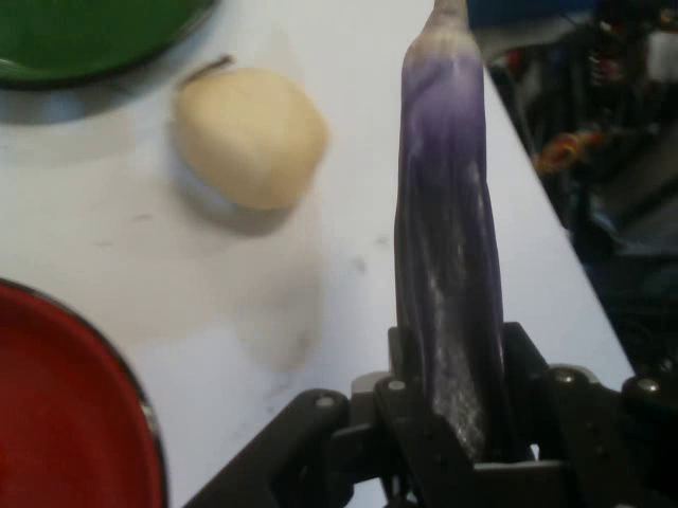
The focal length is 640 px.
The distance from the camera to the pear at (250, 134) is 343 mm.
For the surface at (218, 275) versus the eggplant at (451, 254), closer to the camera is the eggplant at (451, 254).
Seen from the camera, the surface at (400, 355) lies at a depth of 167 mm.
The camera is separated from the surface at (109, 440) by 326 mm.
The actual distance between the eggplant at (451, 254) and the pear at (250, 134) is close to 197 mm.
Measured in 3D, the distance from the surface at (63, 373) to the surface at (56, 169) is 121 mm.
